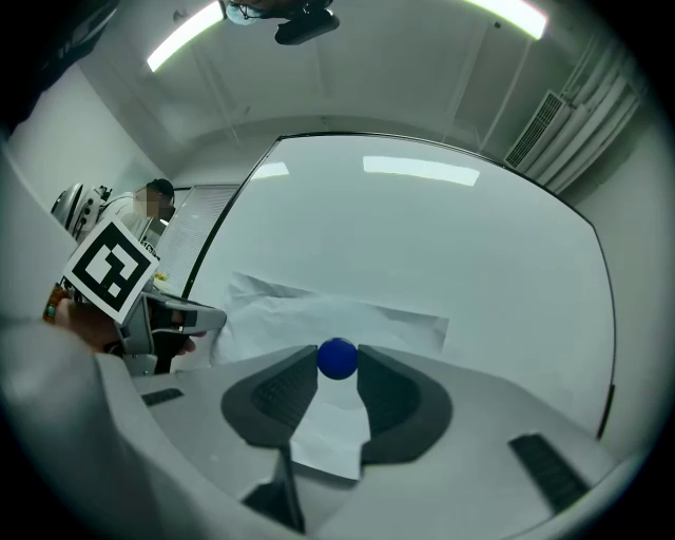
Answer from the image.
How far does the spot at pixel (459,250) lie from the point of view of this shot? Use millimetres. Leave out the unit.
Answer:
193
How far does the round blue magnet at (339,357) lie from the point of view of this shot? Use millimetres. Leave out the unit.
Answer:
106
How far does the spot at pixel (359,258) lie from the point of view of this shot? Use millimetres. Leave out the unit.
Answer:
209
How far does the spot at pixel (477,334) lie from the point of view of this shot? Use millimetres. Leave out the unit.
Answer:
152
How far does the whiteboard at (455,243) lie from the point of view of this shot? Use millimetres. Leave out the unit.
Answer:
197
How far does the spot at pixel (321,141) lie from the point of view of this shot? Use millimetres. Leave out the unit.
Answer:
328
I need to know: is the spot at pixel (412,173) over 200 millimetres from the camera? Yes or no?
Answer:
yes
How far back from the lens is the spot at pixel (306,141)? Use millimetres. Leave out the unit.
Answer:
338
